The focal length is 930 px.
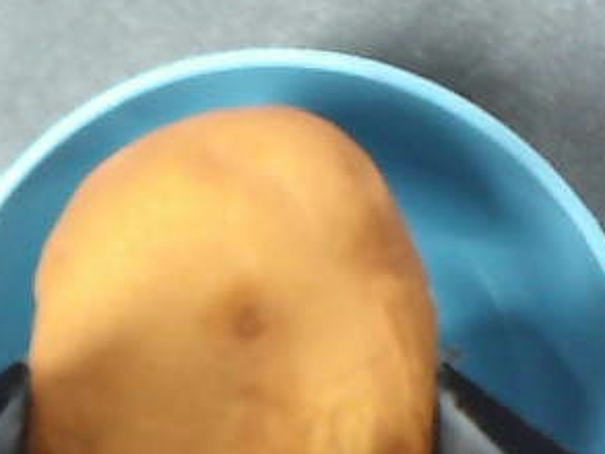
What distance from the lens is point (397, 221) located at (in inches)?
4.91

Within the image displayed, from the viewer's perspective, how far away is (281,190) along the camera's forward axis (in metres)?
0.114

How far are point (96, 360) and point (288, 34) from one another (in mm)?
116

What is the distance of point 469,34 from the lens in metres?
0.200

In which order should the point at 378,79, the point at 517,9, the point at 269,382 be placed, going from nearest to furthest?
the point at 269,382 → the point at 378,79 → the point at 517,9

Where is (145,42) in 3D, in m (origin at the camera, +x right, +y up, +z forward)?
(-0.036, 0.042, 0.208)

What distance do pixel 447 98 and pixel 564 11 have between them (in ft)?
0.205

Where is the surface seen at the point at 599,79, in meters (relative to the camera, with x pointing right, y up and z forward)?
(0.061, 0.031, 0.198)

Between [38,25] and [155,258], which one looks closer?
[155,258]

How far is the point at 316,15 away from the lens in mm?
204

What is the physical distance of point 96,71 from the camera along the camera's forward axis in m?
0.209

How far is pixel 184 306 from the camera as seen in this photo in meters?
0.106

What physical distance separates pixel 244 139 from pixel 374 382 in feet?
0.114

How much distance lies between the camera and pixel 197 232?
10.9 cm

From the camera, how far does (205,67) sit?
156 millimetres

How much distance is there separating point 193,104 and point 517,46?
7.6cm

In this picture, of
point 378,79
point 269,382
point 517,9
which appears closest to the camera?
point 269,382

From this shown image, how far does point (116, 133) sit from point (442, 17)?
7.9 cm

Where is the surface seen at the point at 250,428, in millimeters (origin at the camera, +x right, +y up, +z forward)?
(-6, -22, 101)

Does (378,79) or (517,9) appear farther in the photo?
(517,9)

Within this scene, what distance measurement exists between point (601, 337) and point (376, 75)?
0.188 feet

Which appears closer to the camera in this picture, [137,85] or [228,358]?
[228,358]

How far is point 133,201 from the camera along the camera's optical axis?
0.113m
